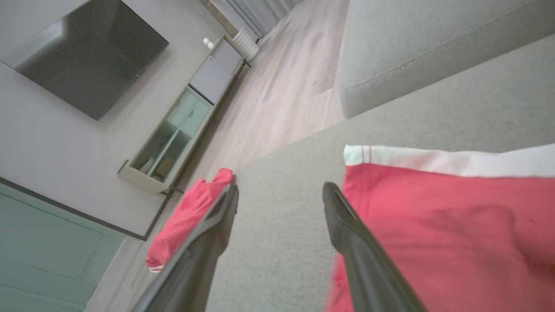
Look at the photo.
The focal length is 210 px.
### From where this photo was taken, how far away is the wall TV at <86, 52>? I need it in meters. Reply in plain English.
Maybe 1.81 metres.

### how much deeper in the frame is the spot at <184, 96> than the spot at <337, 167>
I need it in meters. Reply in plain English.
The spot at <184, 96> sits 1.86 metres further back.

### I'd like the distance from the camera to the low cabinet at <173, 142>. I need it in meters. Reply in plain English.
2.04 metres, roughly.

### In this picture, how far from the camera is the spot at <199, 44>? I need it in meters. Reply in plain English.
The camera is 2.72 metres from the spot at <199, 44>.

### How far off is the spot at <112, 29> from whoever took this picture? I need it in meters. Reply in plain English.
1.97 metres from the camera.

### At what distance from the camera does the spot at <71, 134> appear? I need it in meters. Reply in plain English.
1.72 metres or so.

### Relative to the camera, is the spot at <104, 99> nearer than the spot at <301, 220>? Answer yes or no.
no

